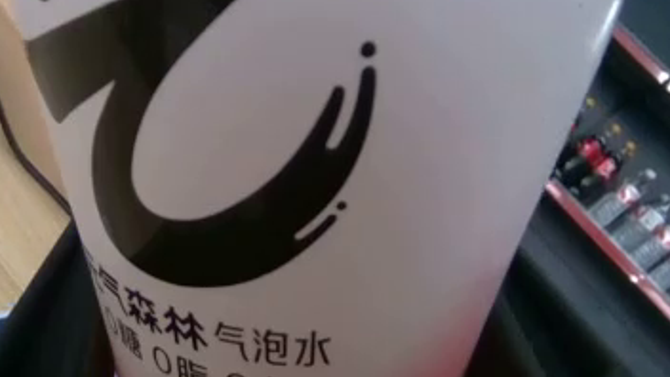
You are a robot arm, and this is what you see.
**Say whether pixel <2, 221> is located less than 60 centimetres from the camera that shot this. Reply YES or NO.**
YES.

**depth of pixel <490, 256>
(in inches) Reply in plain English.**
The range from the camera to pixel <490, 256> is 2.9 inches.

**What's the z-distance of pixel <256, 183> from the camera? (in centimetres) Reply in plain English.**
From the lens, pixel <256, 183> is about 6.1 centimetres away.

